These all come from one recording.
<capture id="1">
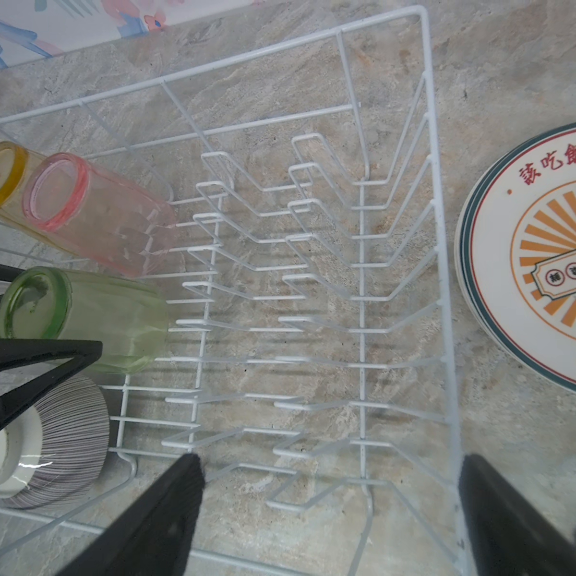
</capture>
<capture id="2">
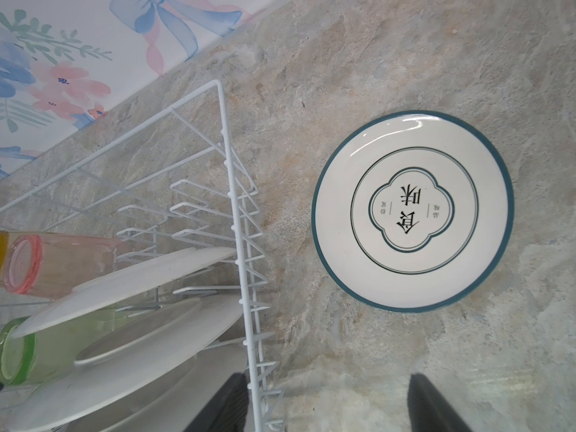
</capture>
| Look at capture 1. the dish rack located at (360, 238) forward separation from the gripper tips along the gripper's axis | 20.2 centimetres. |
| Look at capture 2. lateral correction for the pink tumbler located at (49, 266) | Left. |
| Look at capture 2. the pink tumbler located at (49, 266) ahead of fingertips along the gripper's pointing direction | 18.8 centimetres. |
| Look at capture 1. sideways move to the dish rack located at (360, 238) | Right 2.8 centimetres. |
